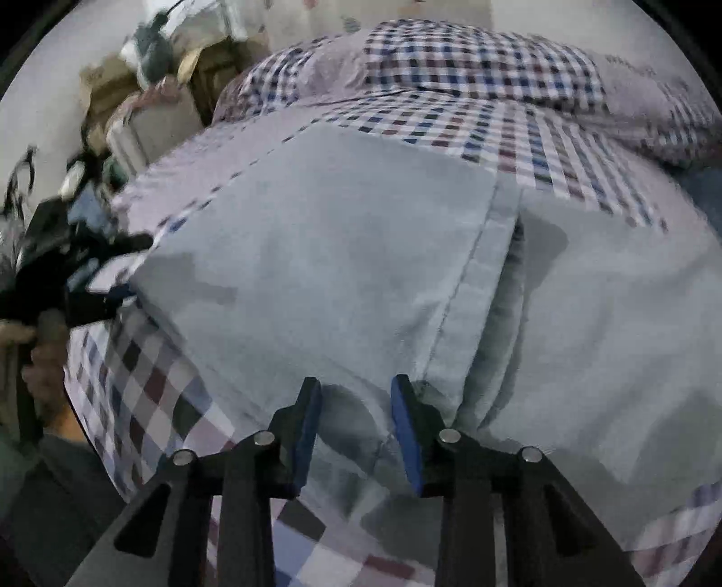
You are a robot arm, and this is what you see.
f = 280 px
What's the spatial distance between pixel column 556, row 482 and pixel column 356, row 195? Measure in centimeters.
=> That's roughly 21.5 centimeters.
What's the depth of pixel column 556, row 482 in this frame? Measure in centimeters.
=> I'd say 5.1 centimeters.
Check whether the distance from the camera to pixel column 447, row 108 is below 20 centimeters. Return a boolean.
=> False
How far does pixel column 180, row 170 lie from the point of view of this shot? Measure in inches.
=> The depth is 20.8 inches.
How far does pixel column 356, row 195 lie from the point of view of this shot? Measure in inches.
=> Somewhere near 8.1 inches.
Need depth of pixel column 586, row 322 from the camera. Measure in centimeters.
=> 16.9 centimeters from the camera.
